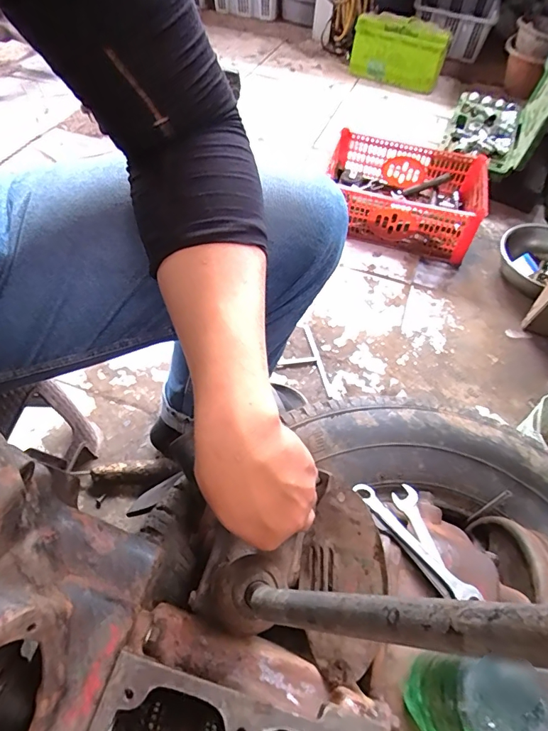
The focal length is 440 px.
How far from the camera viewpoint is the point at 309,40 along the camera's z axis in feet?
5.077

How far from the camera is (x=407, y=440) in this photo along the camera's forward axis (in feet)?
2.012

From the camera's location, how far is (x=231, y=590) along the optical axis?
0.334 metres

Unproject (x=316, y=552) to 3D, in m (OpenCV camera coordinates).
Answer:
(0.040, 0.179, 0.417)

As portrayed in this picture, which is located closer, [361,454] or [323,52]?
[361,454]

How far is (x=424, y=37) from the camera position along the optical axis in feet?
4.326

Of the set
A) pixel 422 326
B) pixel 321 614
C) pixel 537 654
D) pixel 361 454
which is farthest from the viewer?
pixel 422 326

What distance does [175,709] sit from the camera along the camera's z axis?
1.186ft

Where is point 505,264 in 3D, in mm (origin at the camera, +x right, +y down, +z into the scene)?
(540, -236, 1016)

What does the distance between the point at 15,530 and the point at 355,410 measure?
441 mm

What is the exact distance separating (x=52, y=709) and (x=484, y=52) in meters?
2.234

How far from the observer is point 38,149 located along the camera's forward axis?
1160 mm

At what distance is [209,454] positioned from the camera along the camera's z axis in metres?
0.293

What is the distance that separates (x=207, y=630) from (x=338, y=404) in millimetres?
348

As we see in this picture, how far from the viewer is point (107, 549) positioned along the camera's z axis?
1.252 ft

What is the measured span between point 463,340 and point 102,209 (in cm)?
80.9

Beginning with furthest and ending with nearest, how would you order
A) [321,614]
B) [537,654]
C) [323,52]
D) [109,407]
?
[323,52] → [109,407] → [321,614] → [537,654]

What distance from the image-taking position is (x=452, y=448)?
2.006 feet

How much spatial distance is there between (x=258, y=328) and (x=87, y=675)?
11.21 inches

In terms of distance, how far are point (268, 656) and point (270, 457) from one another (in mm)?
203

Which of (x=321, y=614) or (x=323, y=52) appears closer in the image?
(x=321, y=614)

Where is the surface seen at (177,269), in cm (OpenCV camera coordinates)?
(-6.9, -6.9, 31.2)

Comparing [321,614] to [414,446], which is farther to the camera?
[414,446]
